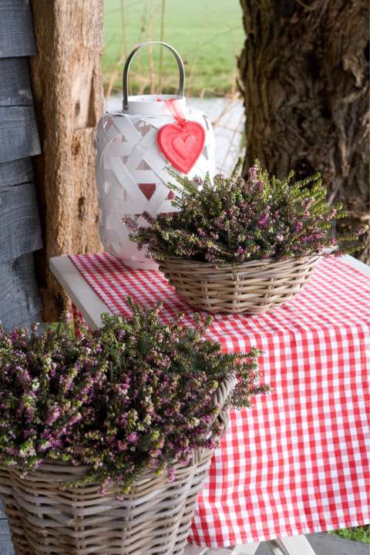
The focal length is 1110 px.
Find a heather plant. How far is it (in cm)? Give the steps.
Position in the image: (245, 220)
Edge pixels: (127, 223), (363, 230)
Size in pixels = sqrt((363 - 127)^2 + (230 - 223)^2) = 236 px
True size ≈ 38.5 cm
Depth = focal length * true size / size in pixels = 1110 * 38.5 / 236 = 181.1 cm
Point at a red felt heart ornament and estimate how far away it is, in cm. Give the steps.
Position in the image: (182, 143)
Edge pixels: (182, 121), (183, 173)
Size in pixels = sqrt((183 - 182)^2 + (173 - 121)^2) = 52 px
True size ≈ 9.3 cm
Depth = focal length * true size / size in pixels = 1110 * 9.3 / 52 = 198.5 cm
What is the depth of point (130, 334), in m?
1.648
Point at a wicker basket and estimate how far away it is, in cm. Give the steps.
Position in the image: (239, 283)
Edge pixels: (171, 284), (310, 277)
Size in pixels = sqrt((310 - 171)^2 + (284 - 277)^2) = 139 px
True size ≈ 22.7 cm
Depth = focal length * true size / size in pixels = 1110 * 22.7 / 139 = 181.3 cm
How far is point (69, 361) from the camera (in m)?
1.600
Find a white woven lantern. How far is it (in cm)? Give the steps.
Position in the image: (142, 162)
Edge pixels: (117, 256), (171, 46)
Size in pixels = sqrt((171 - 117)^2 + (256 - 46)^2) = 217 px
True size ≈ 39.4 cm
Depth = focal length * true size / size in pixels = 1110 * 39.4 / 217 = 201.5 cm
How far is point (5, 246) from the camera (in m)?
2.380
